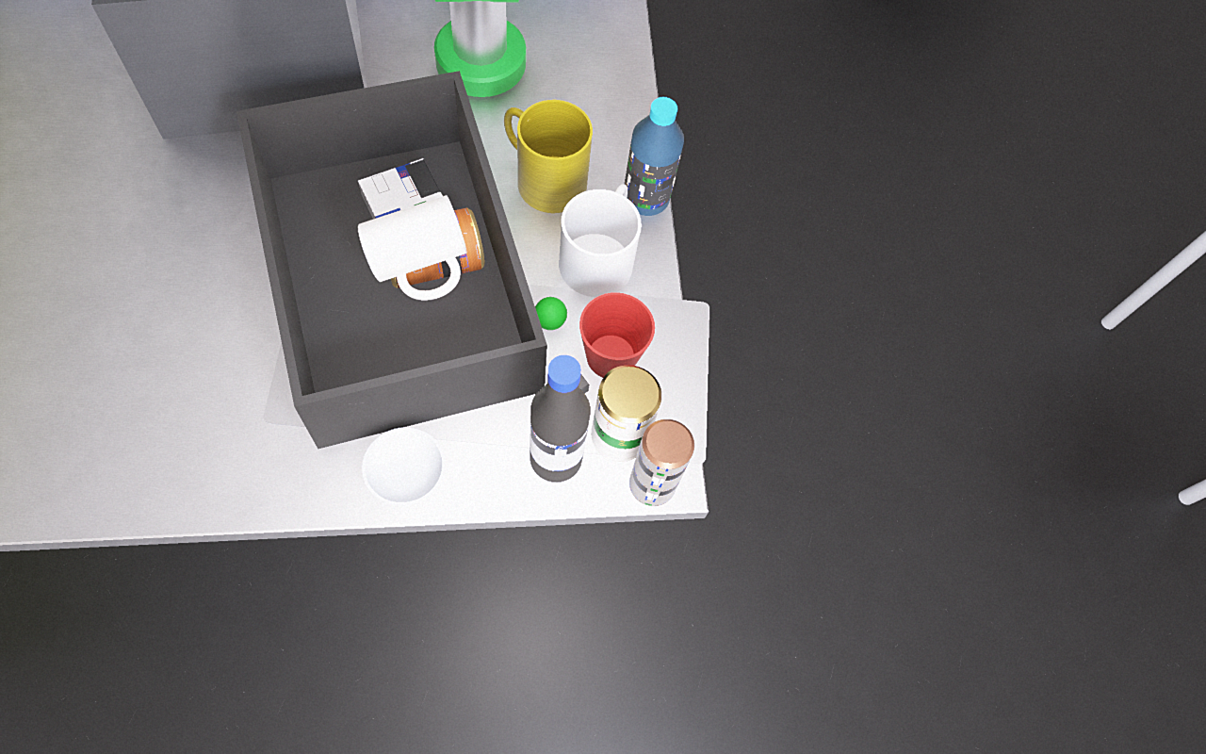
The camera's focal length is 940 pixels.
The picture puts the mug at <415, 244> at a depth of 1005 mm.
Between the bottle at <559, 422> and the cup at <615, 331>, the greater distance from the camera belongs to the cup.
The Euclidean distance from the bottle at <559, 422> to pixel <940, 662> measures 1060 mm.
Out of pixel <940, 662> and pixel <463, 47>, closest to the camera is pixel <463, 47>.
